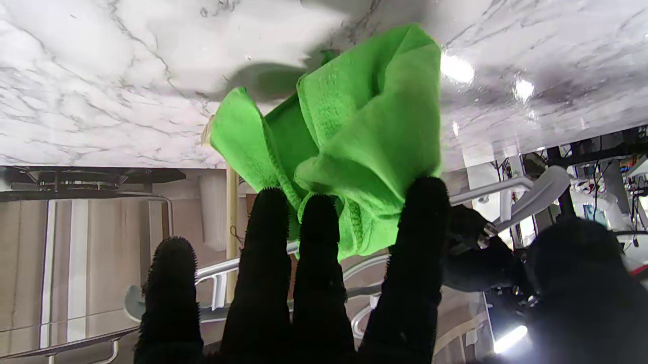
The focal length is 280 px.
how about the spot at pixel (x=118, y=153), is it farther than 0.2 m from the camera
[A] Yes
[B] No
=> [A]
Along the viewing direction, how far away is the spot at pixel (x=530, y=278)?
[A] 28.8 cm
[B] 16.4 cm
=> [A]
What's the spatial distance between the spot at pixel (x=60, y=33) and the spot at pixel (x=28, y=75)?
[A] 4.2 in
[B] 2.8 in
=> [B]
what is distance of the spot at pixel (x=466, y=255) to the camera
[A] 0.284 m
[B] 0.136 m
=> [A]
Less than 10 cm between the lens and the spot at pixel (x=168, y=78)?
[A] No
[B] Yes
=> [A]
